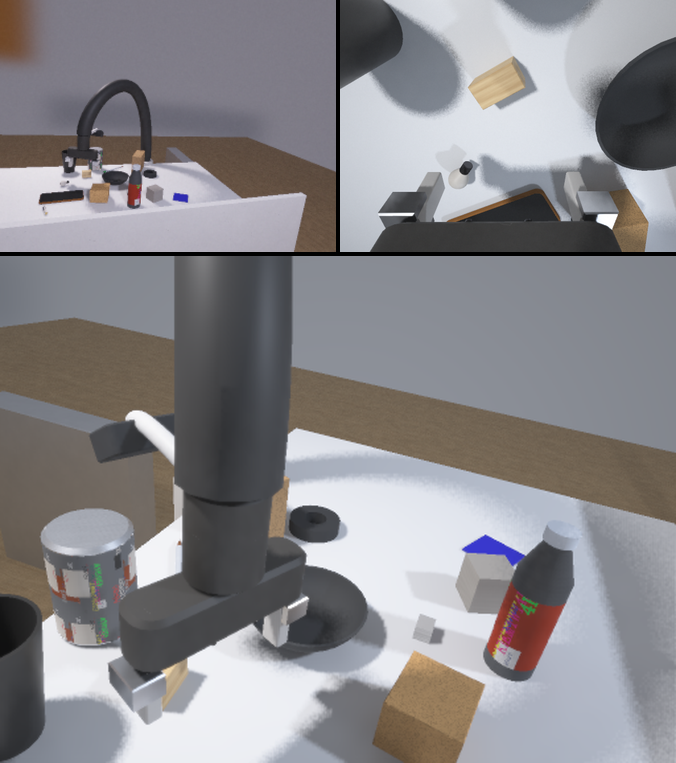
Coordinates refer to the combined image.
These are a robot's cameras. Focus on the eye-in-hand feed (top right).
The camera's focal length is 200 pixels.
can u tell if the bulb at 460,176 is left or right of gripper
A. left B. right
A

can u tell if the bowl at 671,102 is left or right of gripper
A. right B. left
A

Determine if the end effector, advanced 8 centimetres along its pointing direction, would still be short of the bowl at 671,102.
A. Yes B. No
B

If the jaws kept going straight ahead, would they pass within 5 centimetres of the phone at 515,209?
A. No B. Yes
A

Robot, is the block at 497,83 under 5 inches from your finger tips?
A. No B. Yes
B

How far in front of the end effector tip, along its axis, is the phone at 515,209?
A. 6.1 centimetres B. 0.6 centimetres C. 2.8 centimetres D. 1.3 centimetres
A

